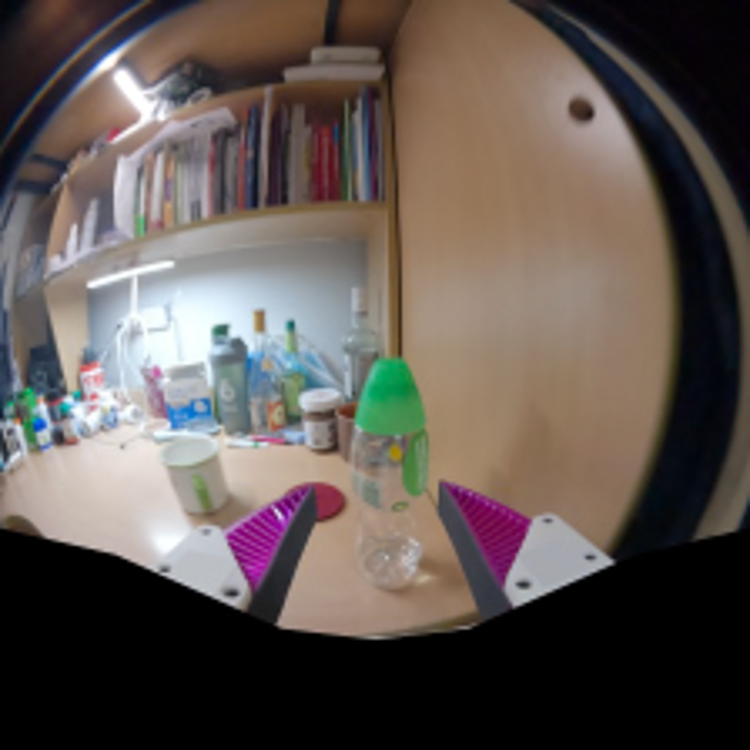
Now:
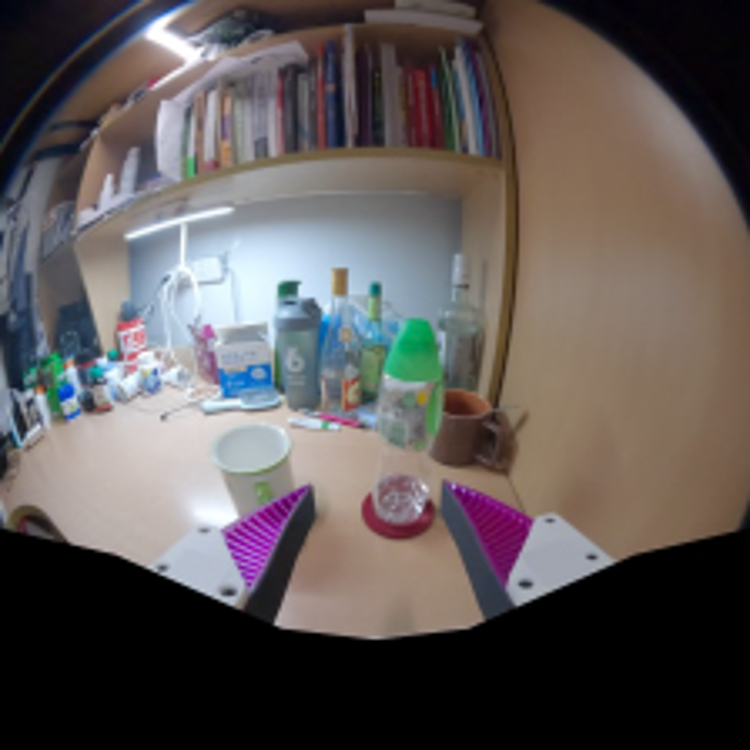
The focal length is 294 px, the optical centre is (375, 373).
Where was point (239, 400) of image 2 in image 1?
[184, 429]
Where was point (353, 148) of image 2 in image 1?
[264, 209]
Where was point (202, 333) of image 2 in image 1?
[151, 373]
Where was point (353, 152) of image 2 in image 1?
[264, 211]
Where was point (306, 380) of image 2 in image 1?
[238, 407]
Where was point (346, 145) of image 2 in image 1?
[259, 206]
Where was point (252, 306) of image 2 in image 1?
[192, 348]
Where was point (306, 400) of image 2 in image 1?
[239, 424]
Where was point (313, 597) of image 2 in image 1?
hidden
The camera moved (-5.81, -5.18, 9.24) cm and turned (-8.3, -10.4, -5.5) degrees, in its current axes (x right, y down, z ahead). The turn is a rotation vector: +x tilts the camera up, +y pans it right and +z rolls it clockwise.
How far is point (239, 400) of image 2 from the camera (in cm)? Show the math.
Match in image 1: (184, 429)
Lens distortion: too large to triangulate
Depth by eye: about 58.2 cm
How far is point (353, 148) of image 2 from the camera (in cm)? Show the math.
Match in image 1: (264, 209)
Lens distortion: too large to triangulate
Depth by eye: about 32.7 cm
